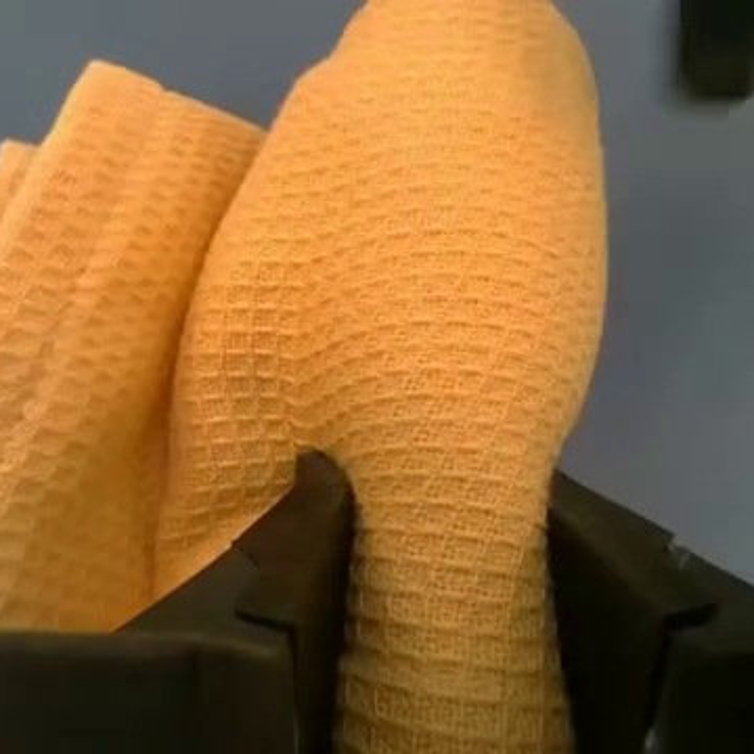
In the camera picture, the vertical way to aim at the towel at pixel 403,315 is up.
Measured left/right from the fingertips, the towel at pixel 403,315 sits 0.5 centimetres left.
